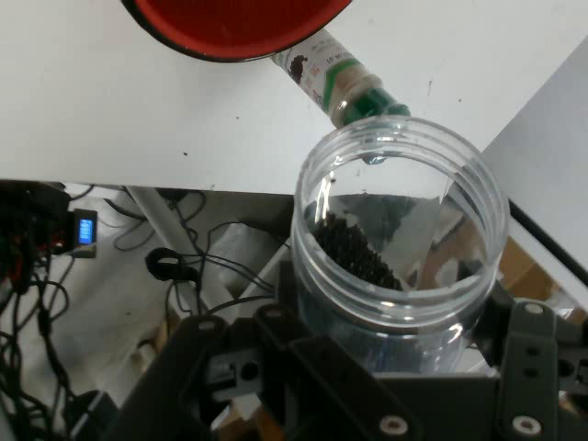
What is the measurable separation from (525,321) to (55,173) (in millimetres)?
277

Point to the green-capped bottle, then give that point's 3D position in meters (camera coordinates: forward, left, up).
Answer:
(344, 77), at (0.322, -0.029, 0.082)

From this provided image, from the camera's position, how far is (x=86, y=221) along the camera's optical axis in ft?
2.445

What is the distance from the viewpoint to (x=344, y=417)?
9.7 cm

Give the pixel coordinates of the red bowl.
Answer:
[230,23]

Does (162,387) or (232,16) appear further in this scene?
(232,16)

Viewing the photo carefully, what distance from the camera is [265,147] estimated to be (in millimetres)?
440

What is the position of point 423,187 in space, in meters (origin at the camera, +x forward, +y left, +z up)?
(0.188, -0.043, 0.011)

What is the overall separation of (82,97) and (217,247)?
128.6cm

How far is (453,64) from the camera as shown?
530mm

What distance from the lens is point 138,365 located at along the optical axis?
1845mm

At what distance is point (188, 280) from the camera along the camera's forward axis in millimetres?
706

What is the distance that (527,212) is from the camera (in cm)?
108.4

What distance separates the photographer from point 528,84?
69.3 centimetres

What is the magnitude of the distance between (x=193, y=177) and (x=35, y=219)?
0.356m

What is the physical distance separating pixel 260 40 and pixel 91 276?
4.014ft

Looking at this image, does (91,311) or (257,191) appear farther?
(91,311)

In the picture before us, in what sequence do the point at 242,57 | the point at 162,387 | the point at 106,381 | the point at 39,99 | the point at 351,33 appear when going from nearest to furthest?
1. the point at 162,387
2. the point at 242,57
3. the point at 39,99
4. the point at 351,33
5. the point at 106,381

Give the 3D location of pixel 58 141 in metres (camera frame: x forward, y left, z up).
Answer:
(0.313, 0.132, 0.044)
